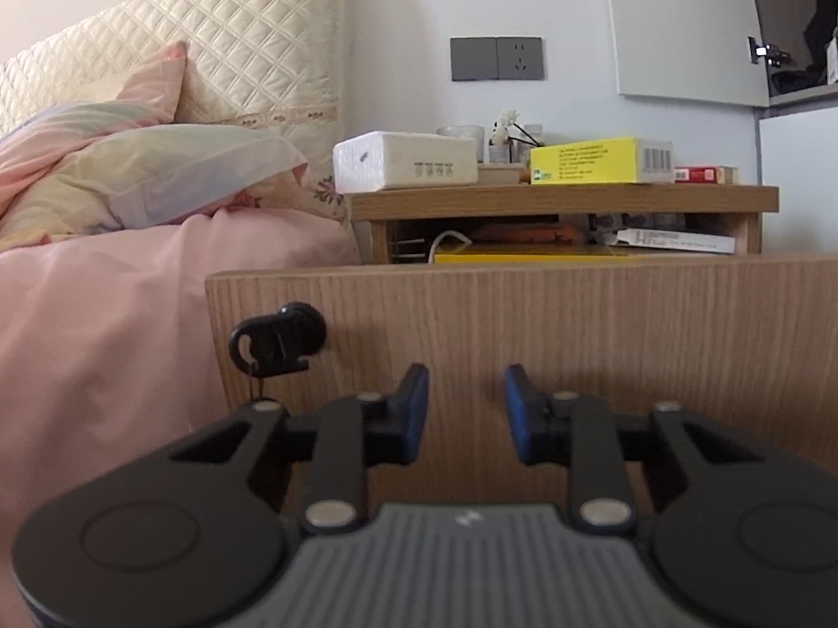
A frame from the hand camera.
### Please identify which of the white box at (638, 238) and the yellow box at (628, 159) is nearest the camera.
yellow box

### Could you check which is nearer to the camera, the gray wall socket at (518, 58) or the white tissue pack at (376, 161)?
white tissue pack

